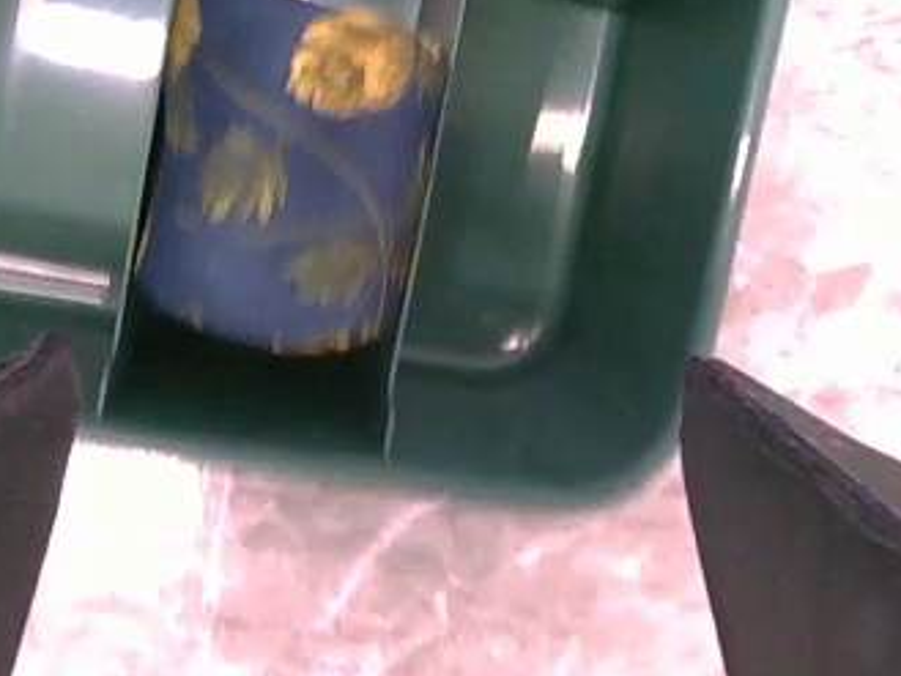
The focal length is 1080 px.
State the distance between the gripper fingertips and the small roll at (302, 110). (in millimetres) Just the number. 61
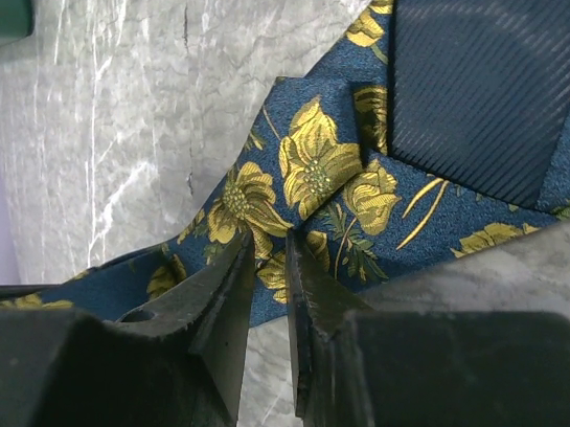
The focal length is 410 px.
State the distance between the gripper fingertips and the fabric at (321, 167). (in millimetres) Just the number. 41
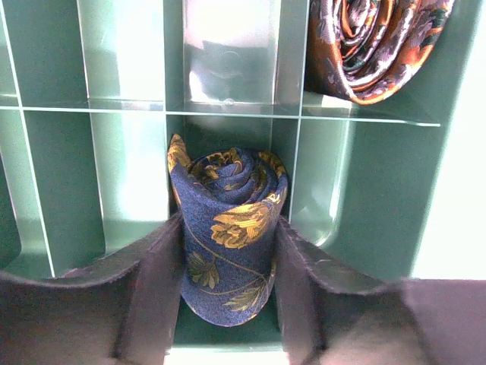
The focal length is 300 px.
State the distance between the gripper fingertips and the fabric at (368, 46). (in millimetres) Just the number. 108
